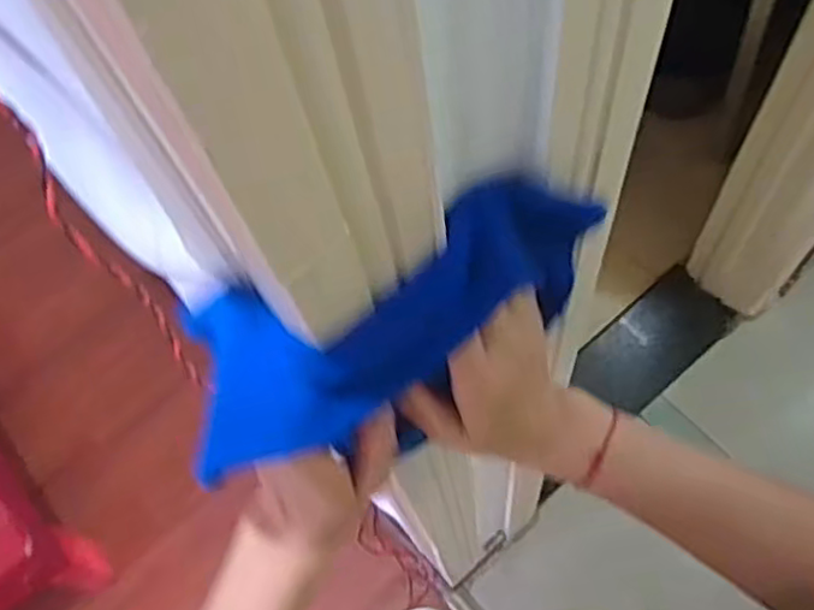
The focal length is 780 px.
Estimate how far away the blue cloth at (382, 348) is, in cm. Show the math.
Edge pixels: (210, 382), (606, 216)
Actual span ≈ 20.4 cm
Apparent span = √((606 − 210)² + (382 − 216)²) = 429 px
Distance = focal length × actual span ÷ apparent span = 780 × 20.4 ÷ 429 = 37.1 cm
